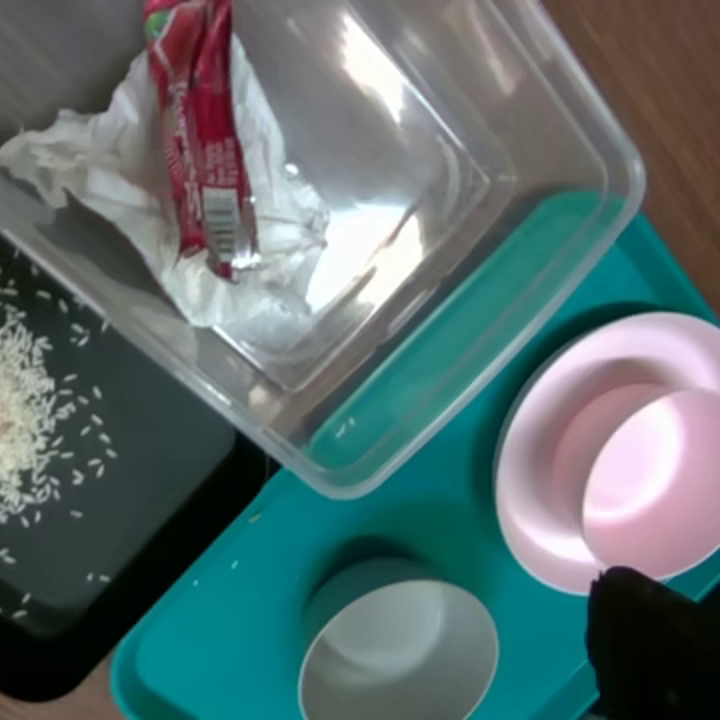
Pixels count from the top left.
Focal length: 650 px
Quick one: fingertip distance to the smooth teal tray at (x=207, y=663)? Roughly is fine. Tell me briefly.
Answer: approx 34 centimeters
